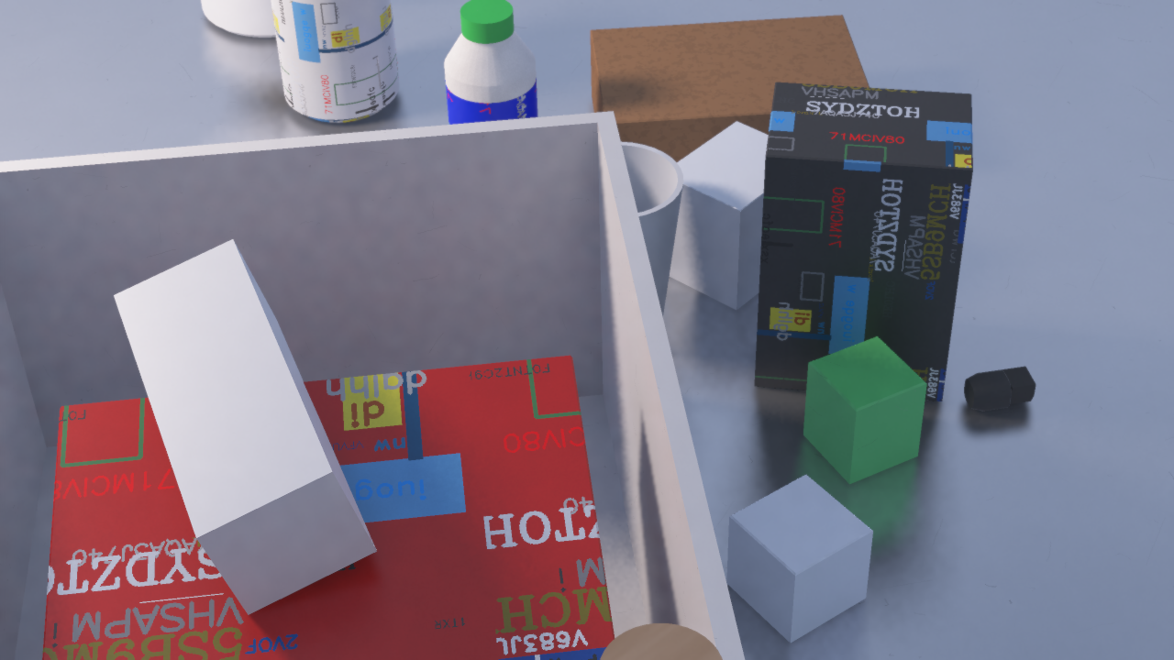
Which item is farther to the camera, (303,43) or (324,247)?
(303,43)

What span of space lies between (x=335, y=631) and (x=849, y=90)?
1.285ft

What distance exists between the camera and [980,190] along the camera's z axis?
3.637 ft

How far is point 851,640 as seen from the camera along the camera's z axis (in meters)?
0.843

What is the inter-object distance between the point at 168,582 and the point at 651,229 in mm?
336

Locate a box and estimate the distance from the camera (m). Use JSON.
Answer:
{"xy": [861, 226], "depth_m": 0.902}

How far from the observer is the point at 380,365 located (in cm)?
94.0

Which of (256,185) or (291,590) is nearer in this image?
(291,590)

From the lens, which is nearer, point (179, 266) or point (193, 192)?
point (179, 266)

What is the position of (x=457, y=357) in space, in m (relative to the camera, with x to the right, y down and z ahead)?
(-0.065, 0.014, 0.943)

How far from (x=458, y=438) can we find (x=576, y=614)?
0.313ft

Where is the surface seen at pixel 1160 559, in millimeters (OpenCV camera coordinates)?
(268, 107, 877)

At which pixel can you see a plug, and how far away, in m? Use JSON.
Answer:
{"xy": [999, 389], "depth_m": 0.949}

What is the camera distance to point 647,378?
2.475 ft

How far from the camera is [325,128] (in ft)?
3.851

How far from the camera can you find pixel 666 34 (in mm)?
1157

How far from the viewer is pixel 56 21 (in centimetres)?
128.3

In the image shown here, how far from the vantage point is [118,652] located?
698 millimetres

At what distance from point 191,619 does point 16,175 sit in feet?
0.820
